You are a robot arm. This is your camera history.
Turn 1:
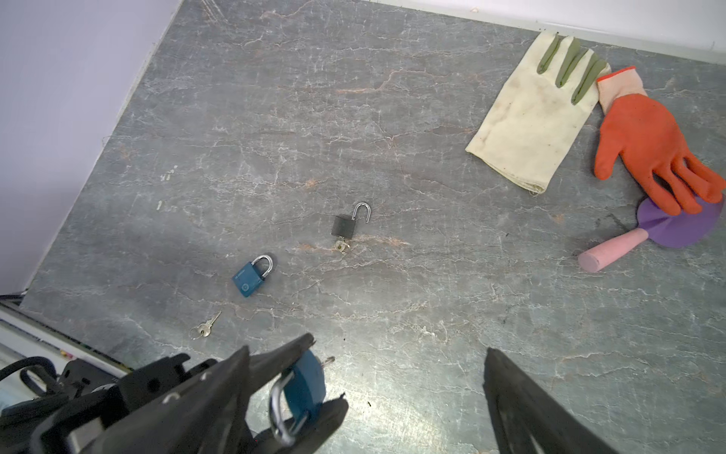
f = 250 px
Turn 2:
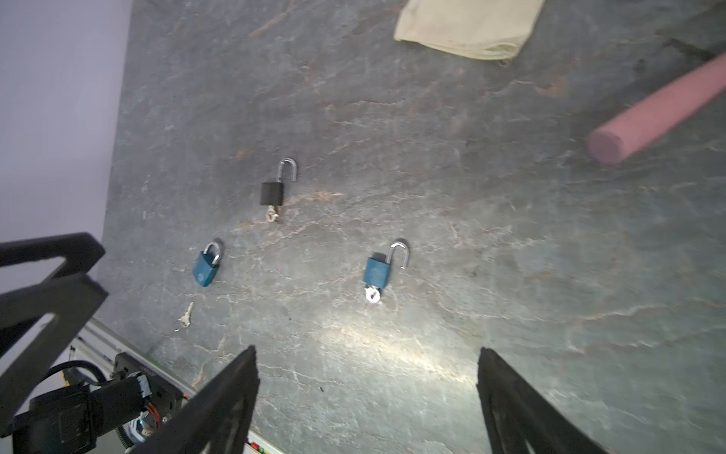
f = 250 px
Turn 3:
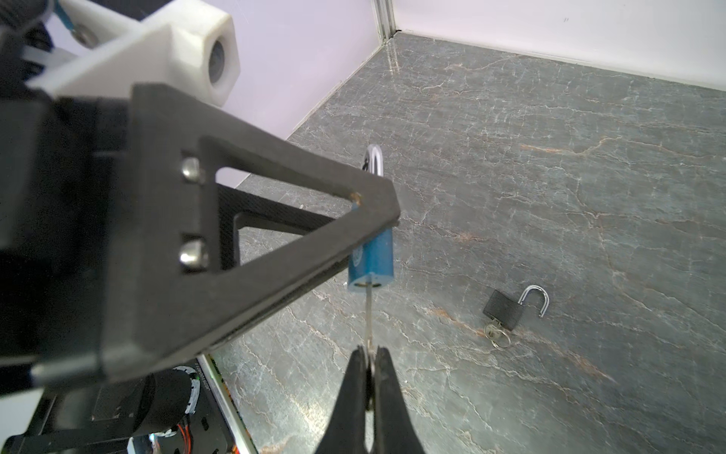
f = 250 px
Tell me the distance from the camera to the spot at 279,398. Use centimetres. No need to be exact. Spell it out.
Thirty-one centimetres

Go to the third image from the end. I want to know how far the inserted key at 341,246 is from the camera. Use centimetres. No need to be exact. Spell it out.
Thirty-nine centimetres

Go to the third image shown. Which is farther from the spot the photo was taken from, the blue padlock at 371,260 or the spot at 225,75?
The spot at 225,75

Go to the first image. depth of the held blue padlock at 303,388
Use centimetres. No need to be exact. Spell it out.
Eleven centimetres

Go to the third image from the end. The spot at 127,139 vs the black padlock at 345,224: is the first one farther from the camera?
Yes

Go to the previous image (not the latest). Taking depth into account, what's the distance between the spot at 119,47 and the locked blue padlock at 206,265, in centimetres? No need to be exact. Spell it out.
Fifty-seven centimetres

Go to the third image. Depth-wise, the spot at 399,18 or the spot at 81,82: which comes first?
The spot at 81,82

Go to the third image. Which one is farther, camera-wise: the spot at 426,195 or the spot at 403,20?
The spot at 403,20

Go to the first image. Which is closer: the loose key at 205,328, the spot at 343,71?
The loose key at 205,328

